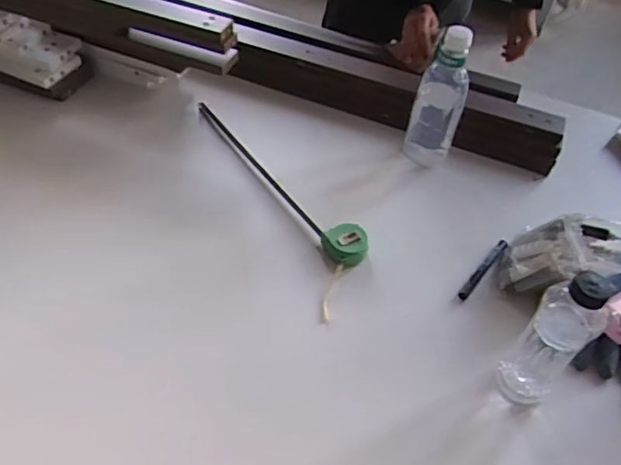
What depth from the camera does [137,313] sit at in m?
0.857

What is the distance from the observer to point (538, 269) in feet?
2.640

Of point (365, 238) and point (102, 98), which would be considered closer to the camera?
point (365, 238)

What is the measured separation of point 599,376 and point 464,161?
0.535 metres

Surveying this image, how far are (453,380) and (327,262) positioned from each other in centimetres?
25.4

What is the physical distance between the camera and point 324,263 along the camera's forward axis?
85.2cm

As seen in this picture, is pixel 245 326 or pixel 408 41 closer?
pixel 245 326

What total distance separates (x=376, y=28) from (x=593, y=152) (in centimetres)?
61.5

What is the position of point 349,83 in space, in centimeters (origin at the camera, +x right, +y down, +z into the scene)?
(7.8, -29.8, 110.6)

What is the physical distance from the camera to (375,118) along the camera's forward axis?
108.2 centimetres

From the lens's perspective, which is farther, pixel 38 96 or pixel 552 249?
pixel 38 96

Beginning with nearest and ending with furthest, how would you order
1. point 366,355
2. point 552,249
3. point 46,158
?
1. point 366,355
2. point 552,249
3. point 46,158

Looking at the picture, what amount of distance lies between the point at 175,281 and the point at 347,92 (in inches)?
20.35

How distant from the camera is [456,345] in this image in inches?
29.78

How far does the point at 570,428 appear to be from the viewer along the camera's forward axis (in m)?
0.746

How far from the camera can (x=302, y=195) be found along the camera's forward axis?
3.310 ft

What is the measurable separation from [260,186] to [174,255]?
7.37 inches

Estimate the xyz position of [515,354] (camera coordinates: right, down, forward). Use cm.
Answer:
(26.7, 15.9, 71.9)

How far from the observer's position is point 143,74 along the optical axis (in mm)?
1126

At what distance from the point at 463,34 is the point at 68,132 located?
727mm

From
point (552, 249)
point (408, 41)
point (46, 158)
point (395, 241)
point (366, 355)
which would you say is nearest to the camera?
point (366, 355)

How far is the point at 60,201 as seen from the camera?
0.959m

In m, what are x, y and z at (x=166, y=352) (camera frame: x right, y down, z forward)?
(-0.218, 0.182, 0.840)
